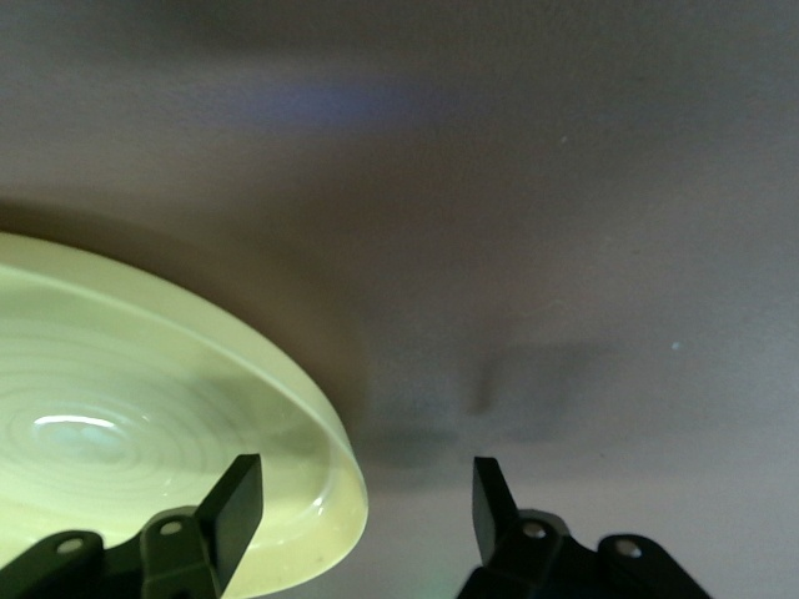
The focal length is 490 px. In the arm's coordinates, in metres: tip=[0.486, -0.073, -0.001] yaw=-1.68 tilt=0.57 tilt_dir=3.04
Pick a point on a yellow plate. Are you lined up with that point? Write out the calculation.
Yellow plate: pixel (137, 387)
Where the gripper would land: (370, 477)
Error right in the image ≈ -0.064 m
Error up in the image ≈ 0.045 m
Image right, in the arm's axes = (cos(yaw), sin(yaw)) = (cos(-1.68), sin(-1.68)) = (-0.109, -0.994)
Image up, in the arm's axes = (-sin(yaw), cos(yaw)) = (0.994, -0.109)
Move = error right × image right + error up × image up = -0.064 × (-0.109, -0.994) + 0.045 × (0.994, -0.109) = (0.052, 0.059) m
Target = tip + move = (0.486, -0.073) + (0.052, 0.059) = (0.538, -0.014) m
Length of the move = √(0.052² + 0.059²) = 0.079 m
Lined up (within 0.02 m)? 0.079 ≥ 0.02, so no
